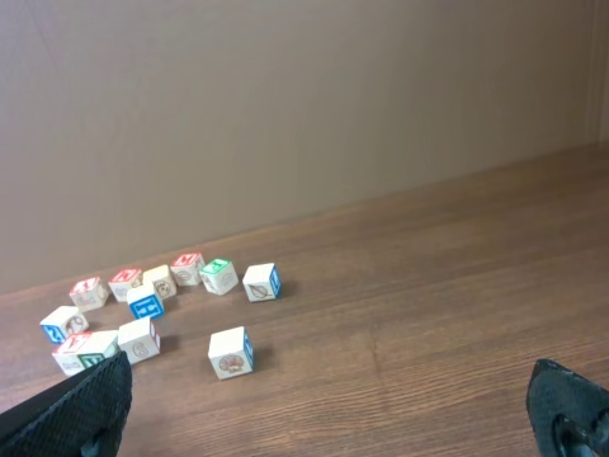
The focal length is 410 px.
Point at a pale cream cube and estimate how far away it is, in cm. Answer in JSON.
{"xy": [137, 340], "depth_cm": 39.5}
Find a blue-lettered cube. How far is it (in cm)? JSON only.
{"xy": [261, 278], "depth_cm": 44.4}
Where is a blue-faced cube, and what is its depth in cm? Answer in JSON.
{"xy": [64, 323], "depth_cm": 45.4}
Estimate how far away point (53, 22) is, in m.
0.484
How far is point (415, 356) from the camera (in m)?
0.337
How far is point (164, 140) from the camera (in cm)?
55.9
